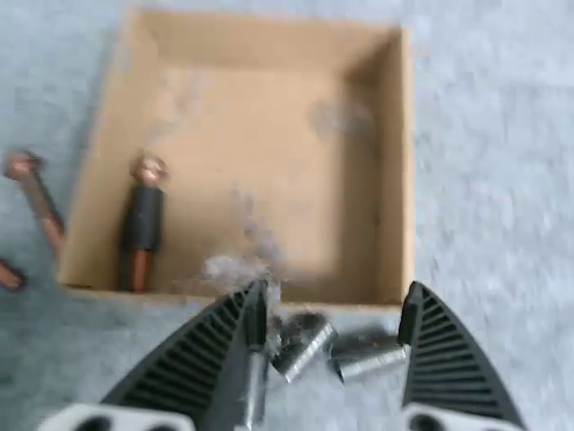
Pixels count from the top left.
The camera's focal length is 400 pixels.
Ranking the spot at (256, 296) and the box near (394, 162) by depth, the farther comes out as the box near (394, 162).
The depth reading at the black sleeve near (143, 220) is 8.5 in.
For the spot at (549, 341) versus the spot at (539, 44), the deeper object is the spot at (539, 44).
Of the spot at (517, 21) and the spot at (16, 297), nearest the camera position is the spot at (16, 297).
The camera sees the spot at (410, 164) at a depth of 7.9 in.
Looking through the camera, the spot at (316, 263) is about 9.1 in away.
